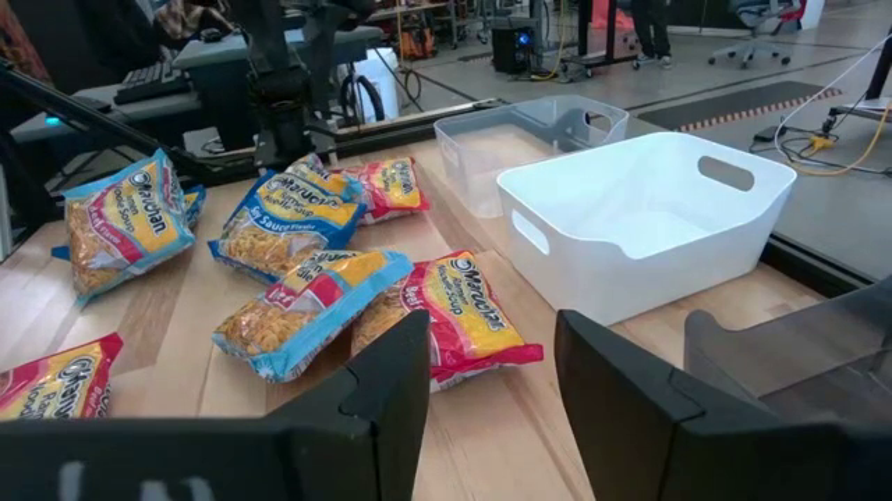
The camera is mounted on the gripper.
Q1. how far is the white bin seen at (636,231) in front of gripper along the direction its pointing
A1. 31.6cm

Q2. Work out how far left or right the red-edged packet seen at (53,388) is from the claw.
A2. Left: 26.5cm

Q3. How far away along the pointing direction is the red-edged packet seen at (53,388) from the gripper fingertips?
A3. 13.9cm

Q4. In which lateral direction, left or right, does the white bin seen at (636,231) sit relative to the gripper?
A4. Right

Q5. In the hand cam, gripper up or down to aim squarely at the red-edged packet seen at (53,388)?
A5. Down

